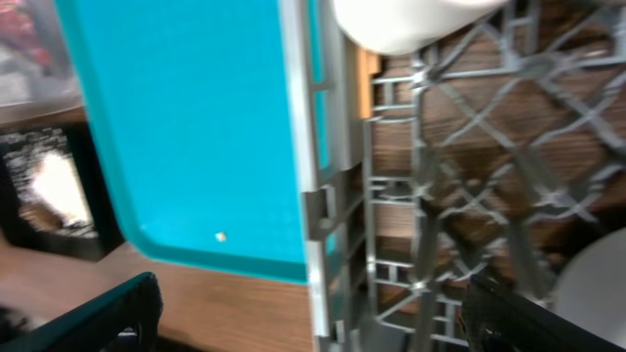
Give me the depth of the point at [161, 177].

14.5 inches

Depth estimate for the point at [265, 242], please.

12.8 inches

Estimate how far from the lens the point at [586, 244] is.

8.1 inches

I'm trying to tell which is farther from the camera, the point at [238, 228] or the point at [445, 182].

the point at [238, 228]

